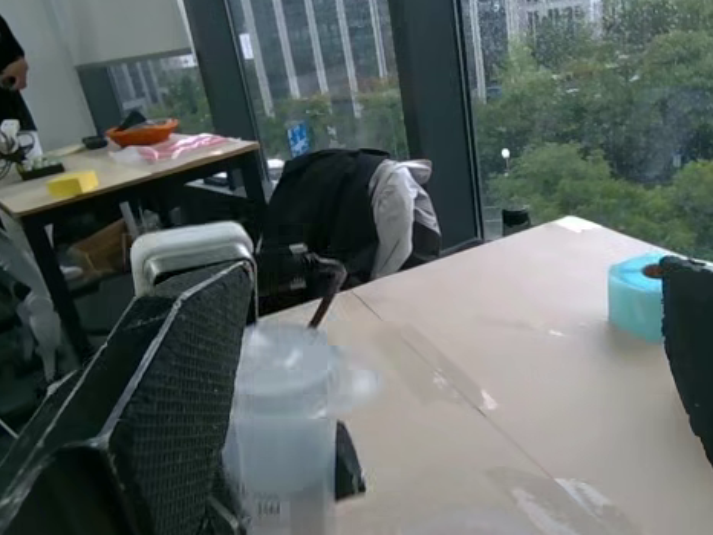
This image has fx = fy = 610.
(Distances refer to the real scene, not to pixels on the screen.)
If I drew a straight line from the spot at pixel (311, 473) to the spot at pixel (501, 416), how long would it be? Use a full sentence.
Answer:
The real-world distance between the spot at pixel (311, 473) and the spot at pixel (501, 416) is approximately 0.318 metres.
Which is farther away in this picture, the spot at pixel (135, 531) or the spot at pixel (334, 286)? Use a full sentence.
Answer:
Of the spot at pixel (135, 531) and the spot at pixel (334, 286), the more distant from the viewpoint is the spot at pixel (334, 286).
the depth at the spot at pixel (397, 245)? Use a full sentence.
Answer:
Measured from the camera, the spot at pixel (397, 245) is 1.161 metres away.
